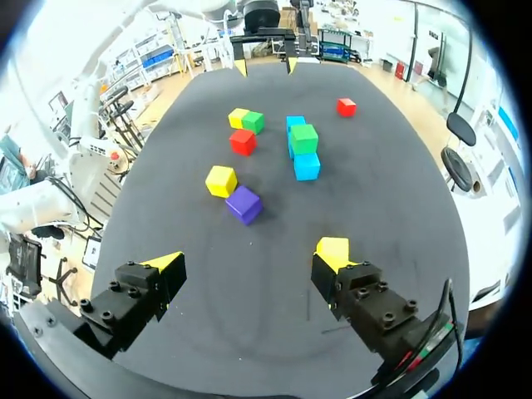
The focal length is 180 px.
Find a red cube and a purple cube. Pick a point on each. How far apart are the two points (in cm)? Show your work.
Red cube: at (243, 140), depth ≈ 25.8 cm
Purple cube: at (244, 204), depth ≈ 19.7 cm
Gap across the image ≈ 9.2 cm
Depth gap = 25.8 - 19.7 = 6.1 cm
Distance = √(gap across the image² + depth gap²) = √(9.2² + 6.1²) = 11.0 cm
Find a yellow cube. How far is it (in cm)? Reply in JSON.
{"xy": [220, 182], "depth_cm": 21.7}
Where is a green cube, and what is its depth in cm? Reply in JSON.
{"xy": [303, 136], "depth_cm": 20.6}
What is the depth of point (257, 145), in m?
0.290
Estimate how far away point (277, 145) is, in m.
0.285
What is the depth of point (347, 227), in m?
0.196
